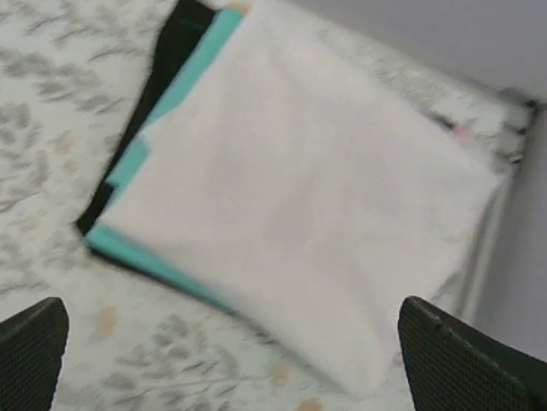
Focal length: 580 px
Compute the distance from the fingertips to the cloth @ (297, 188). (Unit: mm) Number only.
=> 264
